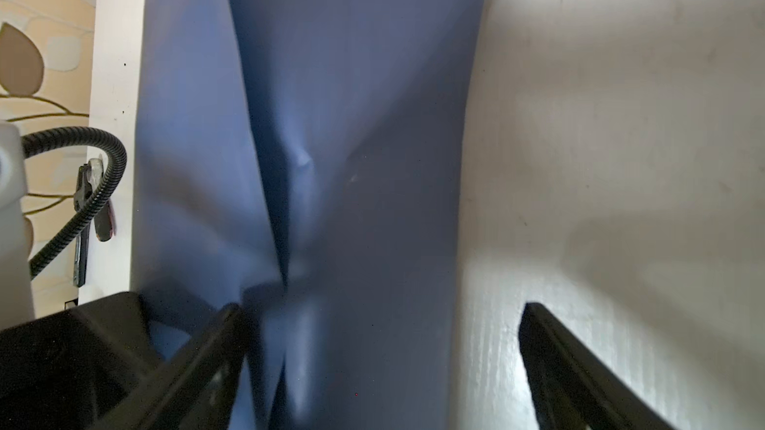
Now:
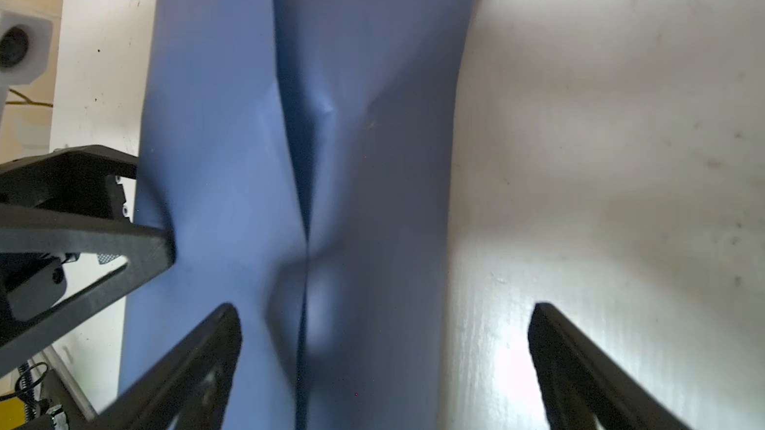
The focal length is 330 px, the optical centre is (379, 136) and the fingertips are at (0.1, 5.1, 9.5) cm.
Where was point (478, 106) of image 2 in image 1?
[491, 133]
